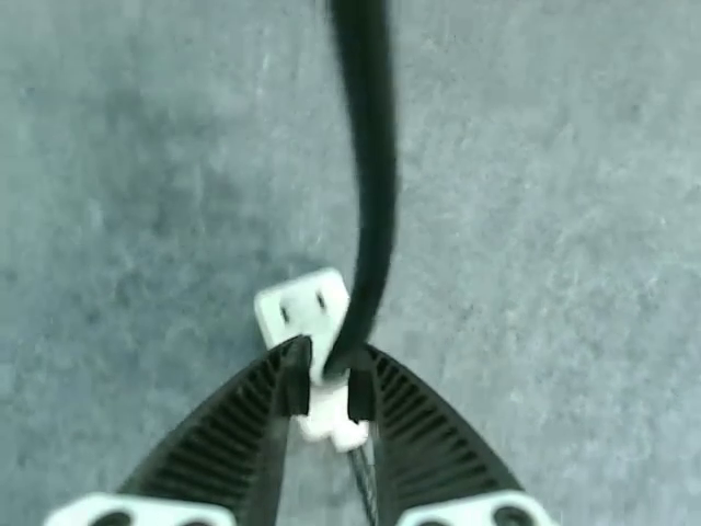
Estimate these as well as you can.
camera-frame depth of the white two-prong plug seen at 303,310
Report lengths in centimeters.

Somewhere near 14.8 centimeters.

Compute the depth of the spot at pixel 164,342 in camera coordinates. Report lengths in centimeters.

Estimated at 15.3 centimeters.

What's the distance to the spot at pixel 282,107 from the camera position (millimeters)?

It's 166 millimeters away.

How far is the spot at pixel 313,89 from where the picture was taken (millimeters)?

It's about 168 millimeters away.

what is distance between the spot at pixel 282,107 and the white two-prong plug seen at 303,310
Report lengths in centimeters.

I'd say 7.0 centimeters.

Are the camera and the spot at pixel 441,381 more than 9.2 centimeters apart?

yes

